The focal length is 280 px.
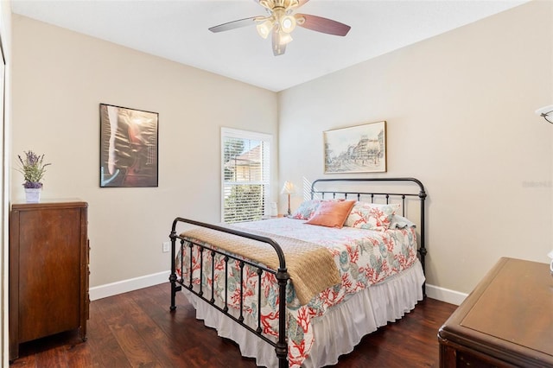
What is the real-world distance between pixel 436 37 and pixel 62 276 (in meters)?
4.04

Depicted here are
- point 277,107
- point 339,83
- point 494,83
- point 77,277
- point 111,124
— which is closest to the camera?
point 77,277

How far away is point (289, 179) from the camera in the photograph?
14.9 ft

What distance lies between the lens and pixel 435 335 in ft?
7.31

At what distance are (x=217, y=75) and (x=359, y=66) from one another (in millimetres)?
1907

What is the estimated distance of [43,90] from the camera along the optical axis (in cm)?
265

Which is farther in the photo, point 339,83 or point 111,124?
point 339,83

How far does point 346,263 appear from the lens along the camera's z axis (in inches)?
82.0

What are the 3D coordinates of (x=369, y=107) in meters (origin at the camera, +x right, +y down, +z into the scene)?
(1.15, -0.95, 3.49)

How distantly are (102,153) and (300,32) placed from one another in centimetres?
241

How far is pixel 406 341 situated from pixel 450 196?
1486 millimetres

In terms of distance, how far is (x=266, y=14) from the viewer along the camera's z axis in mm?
2516

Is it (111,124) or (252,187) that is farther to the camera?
(252,187)

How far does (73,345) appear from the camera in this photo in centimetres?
211

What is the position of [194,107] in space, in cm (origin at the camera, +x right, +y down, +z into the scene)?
(-107, -101, 370)

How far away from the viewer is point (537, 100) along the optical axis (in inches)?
93.2

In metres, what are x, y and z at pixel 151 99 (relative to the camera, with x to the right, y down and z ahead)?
(-1.48, -1.00, 3.33)

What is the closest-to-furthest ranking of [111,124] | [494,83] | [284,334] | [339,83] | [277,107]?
[284,334] → [494,83] → [111,124] → [339,83] → [277,107]

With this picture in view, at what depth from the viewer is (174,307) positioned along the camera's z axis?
8.80 ft

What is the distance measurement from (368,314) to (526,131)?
2.06m

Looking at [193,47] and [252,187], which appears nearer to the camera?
[193,47]

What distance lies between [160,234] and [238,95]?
2248mm

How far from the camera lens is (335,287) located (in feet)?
6.41
